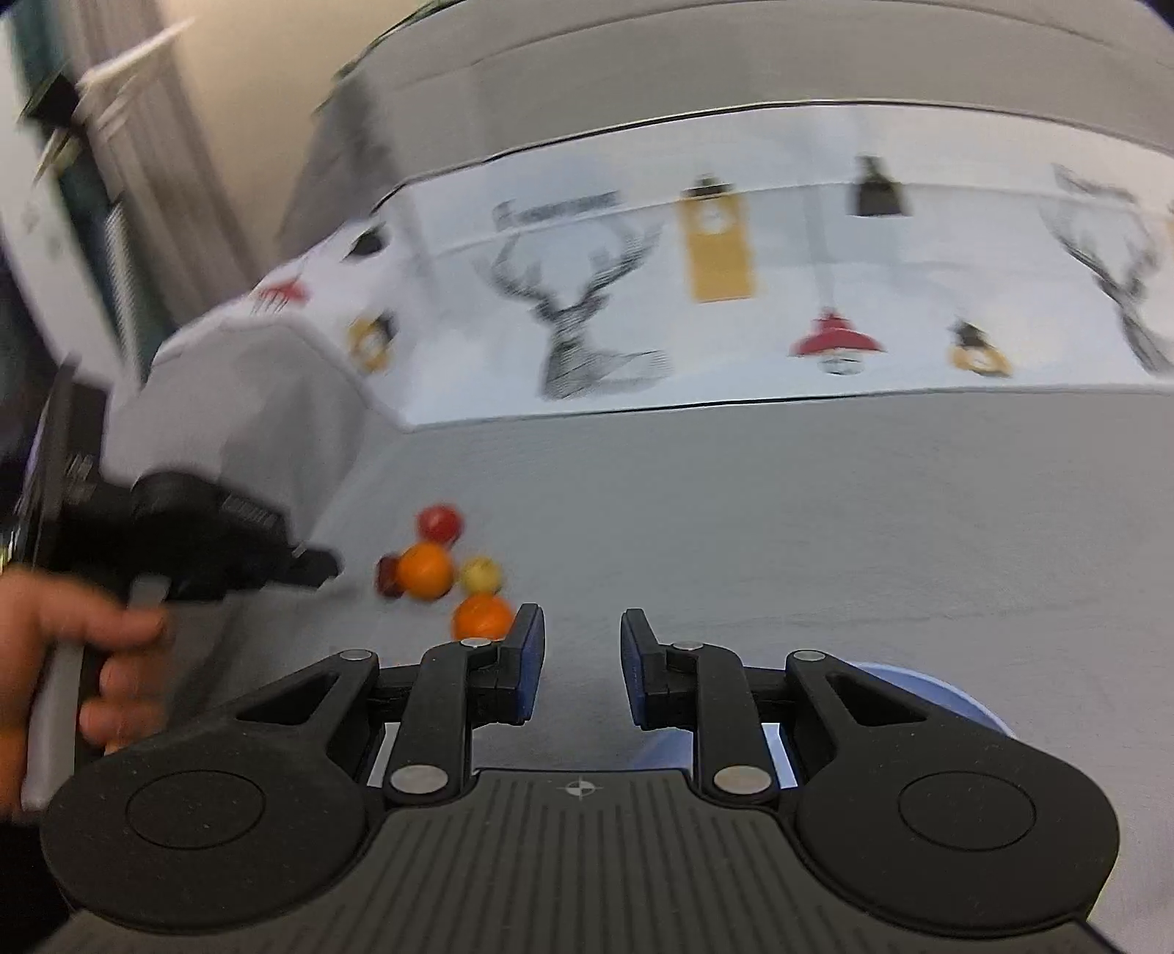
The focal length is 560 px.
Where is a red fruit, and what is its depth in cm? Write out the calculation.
Pixel: (438, 525)
Edge pixels: (418, 517), (462, 530)
Size in the image = √((462 − 418)² + (530 − 517)²) = 46 px
True size ≈ 3.3 cm
Distance = focal length × true size / size in the image = 560 × 3.3 / 46 = 40.2 cm
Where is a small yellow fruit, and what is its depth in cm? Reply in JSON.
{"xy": [478, 574], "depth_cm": 33.3}
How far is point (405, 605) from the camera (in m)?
0.35
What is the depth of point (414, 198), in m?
0.54
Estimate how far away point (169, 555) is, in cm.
20.9
